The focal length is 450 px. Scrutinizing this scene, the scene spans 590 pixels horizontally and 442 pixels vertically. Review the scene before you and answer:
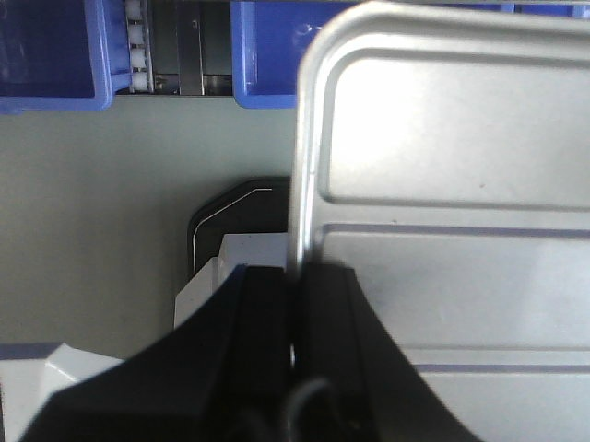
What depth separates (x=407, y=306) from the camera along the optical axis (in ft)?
0.44

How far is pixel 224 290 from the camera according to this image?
106 millimetres

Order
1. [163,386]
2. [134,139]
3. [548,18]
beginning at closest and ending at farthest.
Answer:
[163,386], [548,18], [134,139]

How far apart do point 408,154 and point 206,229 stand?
778 millimetres

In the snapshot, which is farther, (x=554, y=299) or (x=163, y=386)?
(x=554, y=299)

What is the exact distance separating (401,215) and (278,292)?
0.140 ft

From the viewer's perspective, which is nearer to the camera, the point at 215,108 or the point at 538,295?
the point at 538,295

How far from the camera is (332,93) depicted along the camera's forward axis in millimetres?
116

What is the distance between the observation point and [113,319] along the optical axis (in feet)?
4.00

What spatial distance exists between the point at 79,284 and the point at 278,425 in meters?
1.22

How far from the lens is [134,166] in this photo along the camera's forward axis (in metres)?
0.93

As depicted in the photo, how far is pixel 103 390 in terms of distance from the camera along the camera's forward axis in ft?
0.21

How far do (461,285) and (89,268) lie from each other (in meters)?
1.12

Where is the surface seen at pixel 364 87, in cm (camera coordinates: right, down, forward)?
(2.0, -2.9, 11.7)

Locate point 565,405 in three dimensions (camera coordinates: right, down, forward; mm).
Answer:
(93, 68, 152)

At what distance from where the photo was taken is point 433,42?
116mm

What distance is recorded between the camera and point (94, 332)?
4.021 ft

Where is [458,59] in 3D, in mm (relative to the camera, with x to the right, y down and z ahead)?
(44, -36, 117)

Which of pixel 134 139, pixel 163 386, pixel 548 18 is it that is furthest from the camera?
pixel 134 139

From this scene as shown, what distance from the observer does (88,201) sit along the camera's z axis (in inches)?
37.47

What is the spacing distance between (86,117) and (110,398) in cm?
114.5

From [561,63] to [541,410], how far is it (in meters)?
0.11
